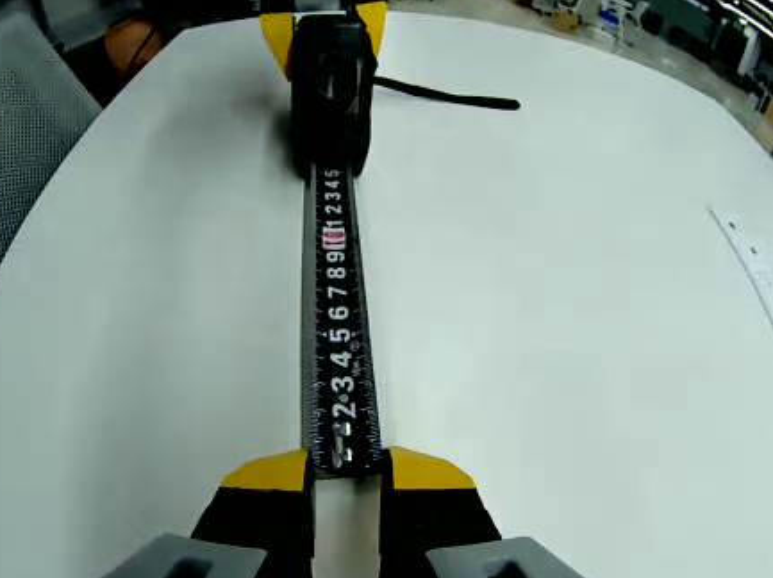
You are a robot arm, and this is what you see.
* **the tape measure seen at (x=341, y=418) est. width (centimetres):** 2.5
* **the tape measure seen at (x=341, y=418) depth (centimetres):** 12.2
